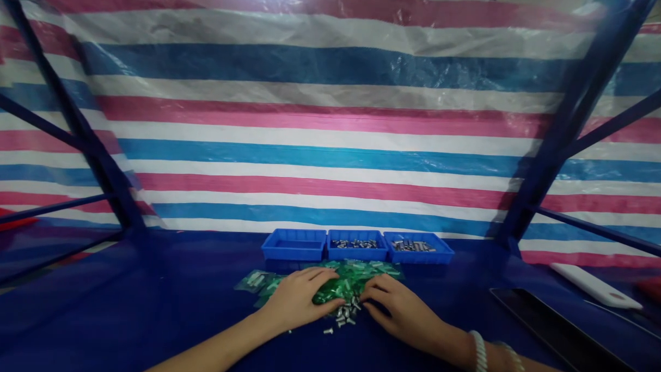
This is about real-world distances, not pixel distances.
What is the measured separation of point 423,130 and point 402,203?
285 mm

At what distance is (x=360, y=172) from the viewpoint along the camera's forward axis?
51.8 centimetres

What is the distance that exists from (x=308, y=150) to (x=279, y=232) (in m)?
0.321

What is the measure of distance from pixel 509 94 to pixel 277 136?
0.568 metres

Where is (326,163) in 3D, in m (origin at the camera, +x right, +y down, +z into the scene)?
(-0.011, -0.087, 0.516)

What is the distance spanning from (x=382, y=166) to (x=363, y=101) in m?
0.229

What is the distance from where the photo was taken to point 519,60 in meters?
0.332

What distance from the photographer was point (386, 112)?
1.351 feet

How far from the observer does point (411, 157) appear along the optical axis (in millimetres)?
479

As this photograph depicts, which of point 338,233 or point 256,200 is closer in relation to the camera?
point 338,233

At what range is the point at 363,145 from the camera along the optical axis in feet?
1.546

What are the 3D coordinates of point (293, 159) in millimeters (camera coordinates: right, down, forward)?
(-107, -103, 513)

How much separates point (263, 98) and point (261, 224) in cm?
49.5

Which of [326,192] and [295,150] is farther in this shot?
[326,192]

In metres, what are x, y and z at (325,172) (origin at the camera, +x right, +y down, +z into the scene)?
(-0.015, -0.052, 0.521)

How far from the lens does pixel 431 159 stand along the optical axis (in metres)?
0.479

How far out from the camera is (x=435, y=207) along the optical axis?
21.06 inches

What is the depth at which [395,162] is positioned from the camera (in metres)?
0.493

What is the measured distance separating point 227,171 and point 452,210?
2.285 ft

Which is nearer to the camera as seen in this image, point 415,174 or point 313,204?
point 415,174

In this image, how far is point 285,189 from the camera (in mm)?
558
